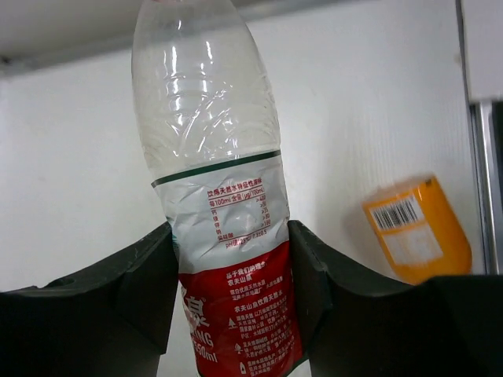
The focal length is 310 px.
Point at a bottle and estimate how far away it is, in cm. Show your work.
Position in the image: (208, 126)
Edges: (159, 196), (282, 176)
Size in the image = √((282 - 159)² + (196 - 176)²) = 125 px
Real size ≈ 5.0 cm
Distance = focal length × real size / size in the image = 310 × 5.0 / 125 = 12.4 cm
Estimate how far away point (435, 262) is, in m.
0.238
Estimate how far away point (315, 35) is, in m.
0.372
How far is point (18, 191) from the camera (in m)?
0.490
